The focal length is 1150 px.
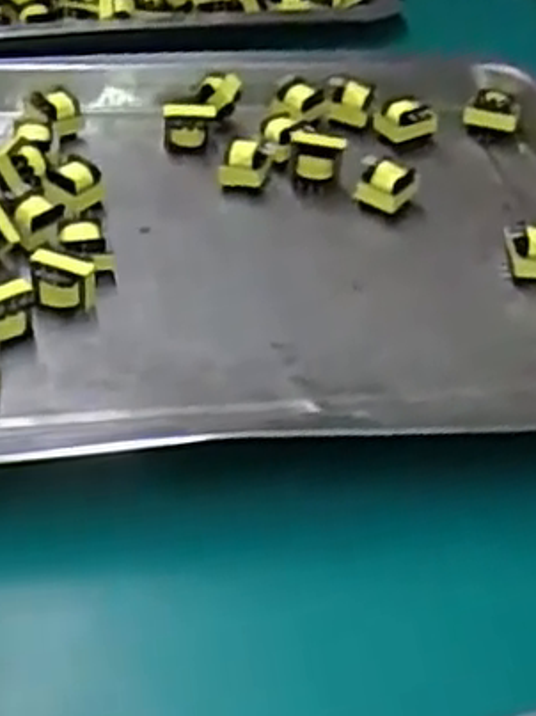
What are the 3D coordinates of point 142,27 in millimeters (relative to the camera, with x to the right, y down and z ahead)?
(-68, -180, 610)

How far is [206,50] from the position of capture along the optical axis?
0.576m

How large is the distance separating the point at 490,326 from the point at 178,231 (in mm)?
138

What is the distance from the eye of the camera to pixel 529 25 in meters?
0.774

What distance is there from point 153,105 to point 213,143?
45 millimetres

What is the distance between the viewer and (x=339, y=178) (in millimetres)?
520

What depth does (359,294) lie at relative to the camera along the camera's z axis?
0.465 meters

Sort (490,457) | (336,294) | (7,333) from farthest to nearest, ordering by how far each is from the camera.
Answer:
(336,294) > (7,333) > (490,457)

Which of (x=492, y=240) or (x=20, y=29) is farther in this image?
(x=20, y=29)

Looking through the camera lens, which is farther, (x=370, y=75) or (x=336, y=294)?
(x=370, y=75)

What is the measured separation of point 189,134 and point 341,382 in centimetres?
17.7

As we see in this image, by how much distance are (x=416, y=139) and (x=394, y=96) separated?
0.026m

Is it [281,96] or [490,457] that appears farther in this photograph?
[281,96]

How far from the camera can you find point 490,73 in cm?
58.7

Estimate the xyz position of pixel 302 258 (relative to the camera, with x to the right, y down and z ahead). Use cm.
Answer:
(1.4, -4.2, 48.4)

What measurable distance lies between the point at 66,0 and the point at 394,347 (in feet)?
1.004

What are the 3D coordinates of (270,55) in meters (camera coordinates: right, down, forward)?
(0.001, -0.154, 0.579)

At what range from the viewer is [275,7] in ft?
2.093

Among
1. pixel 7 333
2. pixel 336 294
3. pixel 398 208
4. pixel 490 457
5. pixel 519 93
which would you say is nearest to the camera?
pixel 490 457

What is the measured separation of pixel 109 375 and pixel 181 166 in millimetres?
153

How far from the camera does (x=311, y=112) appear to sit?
554mm

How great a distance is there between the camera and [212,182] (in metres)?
0.517

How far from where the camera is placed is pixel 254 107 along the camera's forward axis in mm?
560
